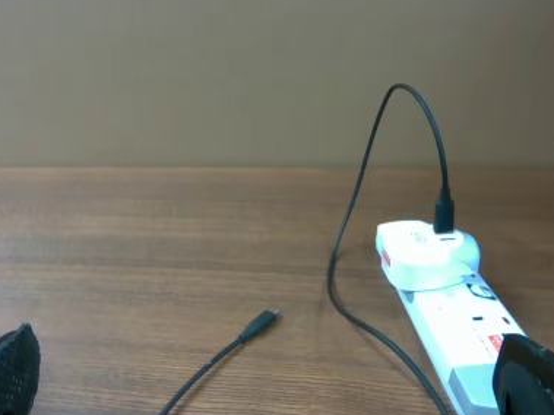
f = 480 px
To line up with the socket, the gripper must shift right.
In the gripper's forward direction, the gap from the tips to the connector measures 21cm.
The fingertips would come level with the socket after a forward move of 19cm.
